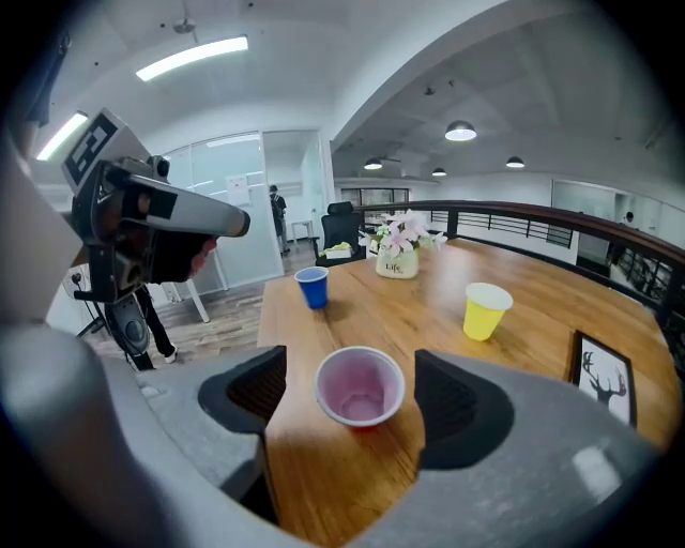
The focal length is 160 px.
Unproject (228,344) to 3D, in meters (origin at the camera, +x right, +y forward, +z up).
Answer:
(-1.086, 1.218, -0.691)

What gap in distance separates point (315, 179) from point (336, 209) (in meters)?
1.22

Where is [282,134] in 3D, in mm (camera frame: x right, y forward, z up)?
(-1118, 2212, 2322)

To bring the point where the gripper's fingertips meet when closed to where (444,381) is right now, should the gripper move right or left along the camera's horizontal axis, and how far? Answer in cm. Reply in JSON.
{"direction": "right", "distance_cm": 4.8}

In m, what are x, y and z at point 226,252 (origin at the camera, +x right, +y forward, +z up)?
(-1.918, 2.231, 0.269)

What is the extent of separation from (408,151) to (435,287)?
19.212 ft

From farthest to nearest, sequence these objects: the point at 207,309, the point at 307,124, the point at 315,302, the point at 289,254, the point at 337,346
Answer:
the point at 289,254
the point at 307,124
the point at 207,309
the point at 315,302
the point at 337,346

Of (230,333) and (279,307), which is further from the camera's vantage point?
(230,333)

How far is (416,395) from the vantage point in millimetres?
72

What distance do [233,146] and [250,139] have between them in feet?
0.91

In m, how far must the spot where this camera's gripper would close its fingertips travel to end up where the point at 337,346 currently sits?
0.16

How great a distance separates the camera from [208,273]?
216.0cm

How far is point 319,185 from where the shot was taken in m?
2.66

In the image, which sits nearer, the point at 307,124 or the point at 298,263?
the point at 307,124

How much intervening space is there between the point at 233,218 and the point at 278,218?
422.1cm

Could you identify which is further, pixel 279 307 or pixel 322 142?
pixel 322 142

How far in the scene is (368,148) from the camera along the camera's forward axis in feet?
15.02

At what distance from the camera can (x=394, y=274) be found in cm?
44.3

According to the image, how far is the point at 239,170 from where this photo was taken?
6.403 feet

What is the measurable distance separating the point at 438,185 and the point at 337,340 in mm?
7469

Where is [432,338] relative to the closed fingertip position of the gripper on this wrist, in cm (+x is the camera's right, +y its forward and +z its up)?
(14.8, 12.9, -6.1)

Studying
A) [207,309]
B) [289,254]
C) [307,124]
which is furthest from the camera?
[289,254]

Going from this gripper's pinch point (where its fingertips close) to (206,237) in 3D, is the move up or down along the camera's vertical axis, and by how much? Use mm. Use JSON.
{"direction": "up", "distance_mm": 80}

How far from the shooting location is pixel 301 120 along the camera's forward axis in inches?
78.22

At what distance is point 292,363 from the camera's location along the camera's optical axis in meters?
0.22

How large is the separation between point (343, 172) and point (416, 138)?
8.840ft

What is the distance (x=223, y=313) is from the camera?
66.64 inches
